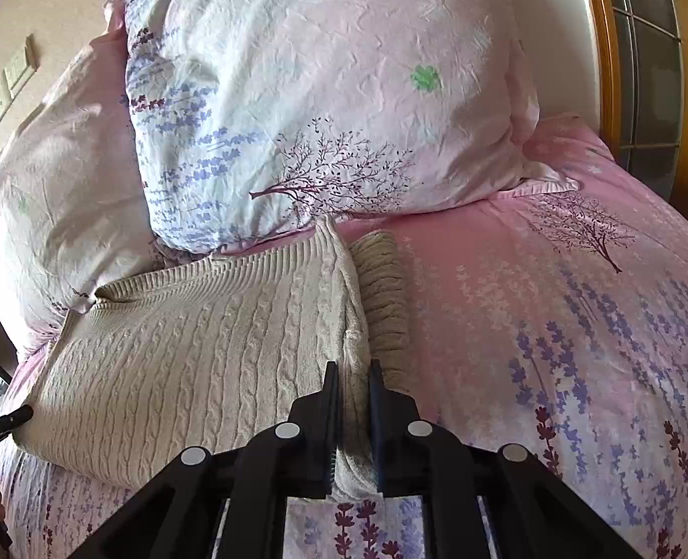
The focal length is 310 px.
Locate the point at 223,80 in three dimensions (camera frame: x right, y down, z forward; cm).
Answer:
(-10.6, -17.5, 21.4)

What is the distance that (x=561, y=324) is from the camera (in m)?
0.158

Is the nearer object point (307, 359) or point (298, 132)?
point (307, 359)

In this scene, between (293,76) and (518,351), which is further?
(293,76)

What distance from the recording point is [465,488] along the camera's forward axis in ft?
0.172

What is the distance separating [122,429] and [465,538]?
236mm

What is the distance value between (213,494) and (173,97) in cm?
30.7

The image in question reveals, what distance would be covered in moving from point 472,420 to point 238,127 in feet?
0.895

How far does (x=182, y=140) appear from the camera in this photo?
241 millimetres

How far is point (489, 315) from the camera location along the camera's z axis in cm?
18.3

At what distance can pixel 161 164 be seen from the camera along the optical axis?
0.248m

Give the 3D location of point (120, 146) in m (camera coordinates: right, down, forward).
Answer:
(-0.256, -0.155, 0.258)

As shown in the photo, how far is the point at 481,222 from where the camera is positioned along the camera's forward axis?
0.253 meters

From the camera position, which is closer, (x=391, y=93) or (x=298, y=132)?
(x=391, y=93)

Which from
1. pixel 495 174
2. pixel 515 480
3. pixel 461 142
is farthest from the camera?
pixel 495 174

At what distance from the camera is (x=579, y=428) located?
10.9 cm

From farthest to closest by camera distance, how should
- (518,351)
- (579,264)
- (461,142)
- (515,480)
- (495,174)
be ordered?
(495,174) > (461,142) > (579,264) > (518,351) > (515,480)

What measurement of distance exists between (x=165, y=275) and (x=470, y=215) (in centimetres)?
33.6

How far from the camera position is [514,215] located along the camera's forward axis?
0.817 feet

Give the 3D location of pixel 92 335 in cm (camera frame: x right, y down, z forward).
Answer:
(-30.3, 6.2, 27.3)

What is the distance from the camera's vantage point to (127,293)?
0.313 metres

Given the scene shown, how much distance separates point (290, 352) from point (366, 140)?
169mm

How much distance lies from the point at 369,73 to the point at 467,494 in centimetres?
25.5
